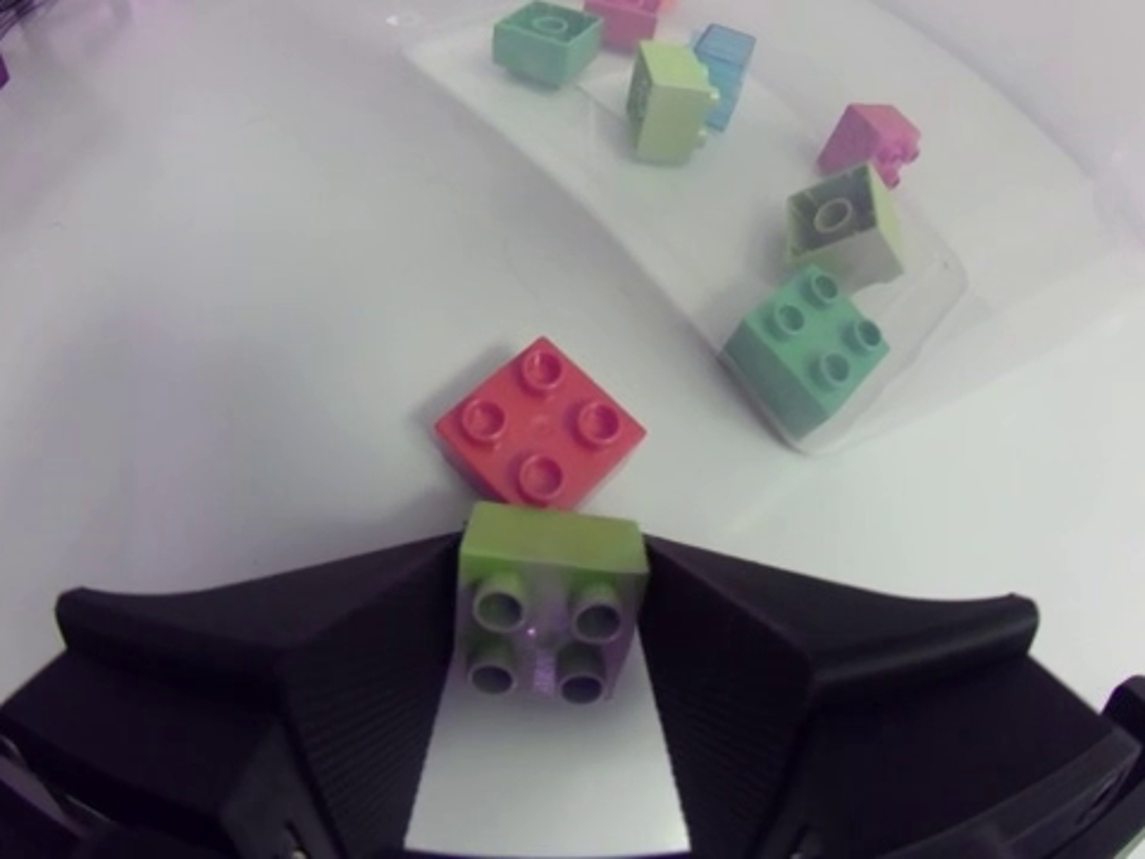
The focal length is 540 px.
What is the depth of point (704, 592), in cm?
8.4
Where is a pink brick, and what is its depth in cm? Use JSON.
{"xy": [867, 137], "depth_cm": 15.2}
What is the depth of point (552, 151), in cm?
17.0
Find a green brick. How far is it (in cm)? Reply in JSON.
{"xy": [812, 347], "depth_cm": 11.9}
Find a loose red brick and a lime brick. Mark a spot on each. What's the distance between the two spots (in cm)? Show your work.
Loose red brick: pixel (540, 423), depth ≈ 10.8 cm
Lime brick: pixel (552, 609), depth ≈ 11.0 cm
Offset in the image plane ≈ 4.0 cm
Depth offset = 11.0 - 10.8 = 0.2 cm
Distance = √(offset in the image plane² + depth offset²) = √(4.0² + 0.2²) = 4.0 cm
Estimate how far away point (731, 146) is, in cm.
18.1
